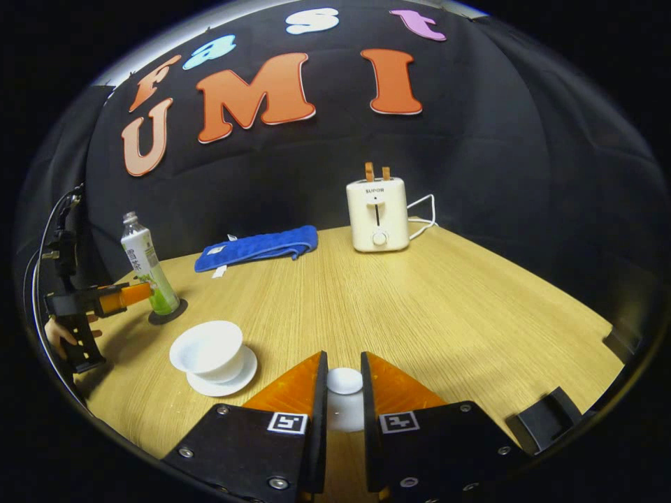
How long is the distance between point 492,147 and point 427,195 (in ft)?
1.002

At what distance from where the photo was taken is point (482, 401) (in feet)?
0.362

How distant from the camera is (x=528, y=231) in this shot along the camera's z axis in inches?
19.53

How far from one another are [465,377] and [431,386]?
0.034m

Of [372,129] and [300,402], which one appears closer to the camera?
[300,402]

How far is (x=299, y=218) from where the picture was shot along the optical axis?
692 mm

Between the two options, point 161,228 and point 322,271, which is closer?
point 322,271

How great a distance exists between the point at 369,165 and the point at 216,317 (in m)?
0.496

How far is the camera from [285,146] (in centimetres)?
57.7

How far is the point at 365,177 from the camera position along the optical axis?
641 millimetres

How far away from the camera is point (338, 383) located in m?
0.108

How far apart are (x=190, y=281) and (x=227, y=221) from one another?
0.281m

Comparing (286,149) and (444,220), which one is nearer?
(286,149)

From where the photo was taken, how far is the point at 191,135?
0.506 meters

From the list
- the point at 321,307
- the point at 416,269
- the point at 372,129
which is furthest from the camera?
the point at 372,129

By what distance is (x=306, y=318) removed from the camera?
0.284 meters

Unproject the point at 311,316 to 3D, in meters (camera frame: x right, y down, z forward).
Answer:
(-0.033, 0.099, 0.290)

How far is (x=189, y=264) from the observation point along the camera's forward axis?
59.6 cm

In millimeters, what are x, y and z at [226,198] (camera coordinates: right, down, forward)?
(-345, -193, 630)

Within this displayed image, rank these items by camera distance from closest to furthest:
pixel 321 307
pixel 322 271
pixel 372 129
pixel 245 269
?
pixel 321 307, pixel 322 271, pixel 245 269, pixel 372 129

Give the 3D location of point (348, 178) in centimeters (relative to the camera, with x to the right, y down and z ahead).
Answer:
(3.8, -24.9, 64.0)

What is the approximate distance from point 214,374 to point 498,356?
264 mm

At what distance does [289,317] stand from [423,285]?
0.205m
